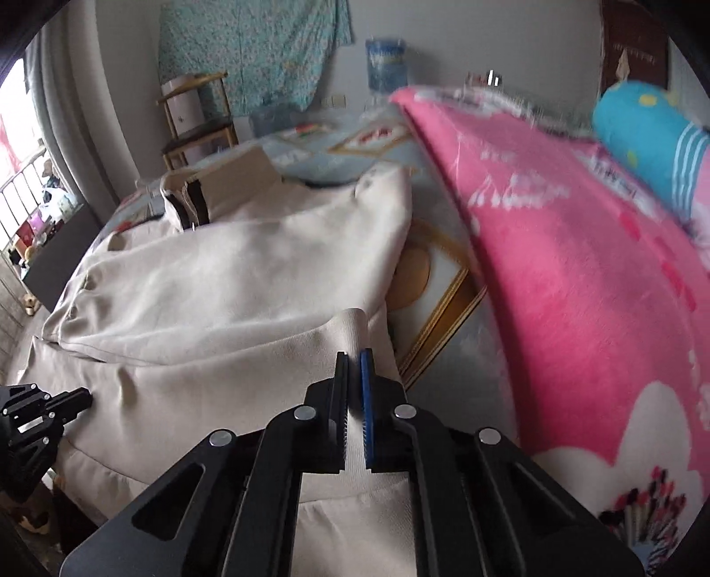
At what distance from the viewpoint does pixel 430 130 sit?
389 millimetres

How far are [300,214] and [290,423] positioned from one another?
22.0 centimetres

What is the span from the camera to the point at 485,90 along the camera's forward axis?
536mm

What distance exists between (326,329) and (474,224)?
0.192 metres

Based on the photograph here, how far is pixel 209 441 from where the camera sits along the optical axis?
2.41 inches

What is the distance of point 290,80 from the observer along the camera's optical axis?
1.382 metres

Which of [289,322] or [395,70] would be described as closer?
[289,322]

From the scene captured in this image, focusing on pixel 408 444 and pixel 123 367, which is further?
pixel 123 367

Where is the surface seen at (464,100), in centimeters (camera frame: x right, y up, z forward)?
(28.9, 49.7, 52.6)

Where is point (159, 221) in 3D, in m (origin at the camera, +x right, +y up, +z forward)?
(-0.281, 0.105, 0.316)

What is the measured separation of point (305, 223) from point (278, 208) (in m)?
0.063

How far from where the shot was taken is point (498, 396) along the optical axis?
0.443 feet

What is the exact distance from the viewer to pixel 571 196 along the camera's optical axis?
0.235 meters

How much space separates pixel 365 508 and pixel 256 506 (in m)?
0.082

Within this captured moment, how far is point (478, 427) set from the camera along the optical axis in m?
0.124

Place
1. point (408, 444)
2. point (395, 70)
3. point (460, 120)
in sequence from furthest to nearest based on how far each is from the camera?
point (395, 70) → point (460, 120) → point (408, 444)

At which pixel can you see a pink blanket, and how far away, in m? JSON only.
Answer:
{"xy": [577, 289], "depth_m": 0.150}

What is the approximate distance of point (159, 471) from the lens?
111mm
